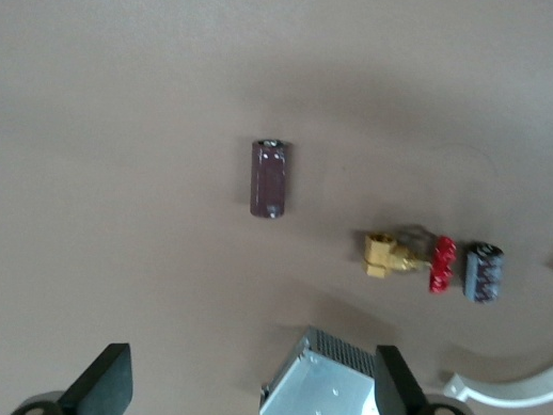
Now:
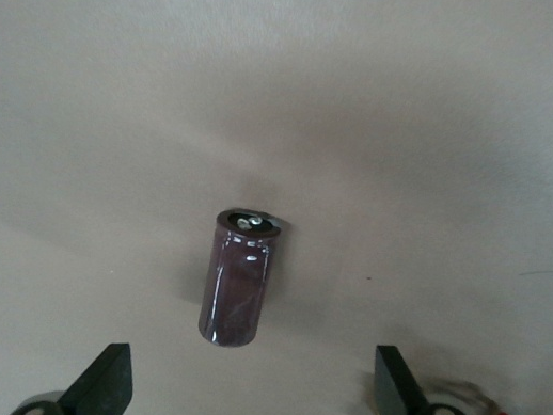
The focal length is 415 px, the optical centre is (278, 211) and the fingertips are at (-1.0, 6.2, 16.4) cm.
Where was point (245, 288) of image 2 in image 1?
[274, 181]
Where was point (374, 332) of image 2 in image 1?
[354, 201]
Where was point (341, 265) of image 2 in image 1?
[326, 162]
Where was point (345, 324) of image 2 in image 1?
[336, 199]
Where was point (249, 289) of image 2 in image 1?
[277, 181]
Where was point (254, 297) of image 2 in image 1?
[280, 185]
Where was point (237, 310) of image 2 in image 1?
[272, 195]
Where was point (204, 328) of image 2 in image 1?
[254, 209]
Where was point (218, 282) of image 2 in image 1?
[258, 178]
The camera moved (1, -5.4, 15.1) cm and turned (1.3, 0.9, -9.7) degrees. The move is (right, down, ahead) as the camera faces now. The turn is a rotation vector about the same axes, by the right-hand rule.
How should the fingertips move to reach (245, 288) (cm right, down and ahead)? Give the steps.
Match in image 1: (274, 181)
Lens distortion: small
With the camera's turn undone = (274, 181) rotated by (-1.3, -0.9, 9.7) degrees = (272, 190)
Disparity in y = 190 - 288 = -98 px
Pixels from centre = 190 - 211 = -21 px
Depth = (focal length * move down - pixels from centre * move ahead) / disparity = (415 * (-5.4) - (-21) * 15.1) / (-98) = (-2241 - (-317.1)) / (-98) = -1923.9 / (-98) = 19.6 cm
Right of the camera = (x - centre x) * depth / focal length = (245 - 278) * 19.6 / 415 = -1.6 cm
Down from the camera = (y - centre y) * depth / focal length = (288 - 211) * 19.6 / 415 = 3.6 cm
Offset = (right, down, depth) - fingertips = (-1.6, 3.6, 19.6) - (-1.0, 6.2, 16.4) = (-0.6, -2.6, 3.2) cm
If I closed now, would that point be between the fingertips? no
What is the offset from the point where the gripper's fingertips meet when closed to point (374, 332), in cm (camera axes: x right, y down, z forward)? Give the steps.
Match in image 1: (354, 201)
Lens distortion: small
With the camera's turn undone = (354, 201) rotated by (-1.3, -0.9, 9.7) degrees = (347, 223)
Disparity in y = 223 - 332 = -109 px
Pixels from centre = 223 - 211 = 12 px
Depth = (focal length * move down - pixels from centre * move ahead) / disparity = (415 * (-5.4) - 12 * 15.1) / (-109) = (-2241 - 181.2) / (-109) = -2422.2 / (-109) = 22.2 cm
Right of the camera = (x - centre x) * depth / focal length = (374 - 278) * 22.2 / 415 = 5.1 cm
Down from the camera = (y - centre y) * depth / focal length = (332 - 211) * 22.2 / 415 = 6.5 cm
Offset = (right, down, depth) - fingertips = (5.1, 6.5, 22.2) - (-1.0, 6.2, 16.4) = (6.1, 0.3, 5.8) cm
If I closed now, would that point be between the fingertips? no
